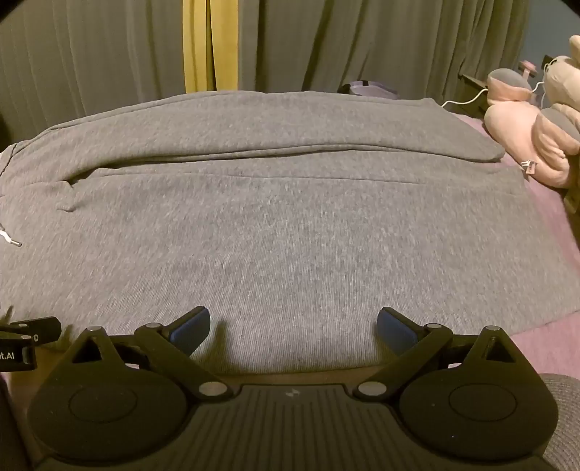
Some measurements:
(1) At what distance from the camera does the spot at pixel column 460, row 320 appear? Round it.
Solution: ~0.18 m
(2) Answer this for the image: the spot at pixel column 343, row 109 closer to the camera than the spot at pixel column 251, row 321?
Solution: no
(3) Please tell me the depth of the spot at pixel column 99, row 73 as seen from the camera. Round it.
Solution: ~0.75 m
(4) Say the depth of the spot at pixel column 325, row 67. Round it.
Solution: ~0.93 m
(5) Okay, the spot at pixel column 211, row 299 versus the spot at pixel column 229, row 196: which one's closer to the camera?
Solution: the spot at pixel column 211, row 299
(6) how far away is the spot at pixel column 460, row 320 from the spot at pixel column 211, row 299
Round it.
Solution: ~0.19 m
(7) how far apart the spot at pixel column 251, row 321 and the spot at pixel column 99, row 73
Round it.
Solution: ~1.31 m
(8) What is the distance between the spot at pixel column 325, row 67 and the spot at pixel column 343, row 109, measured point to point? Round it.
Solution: ~0.79 m
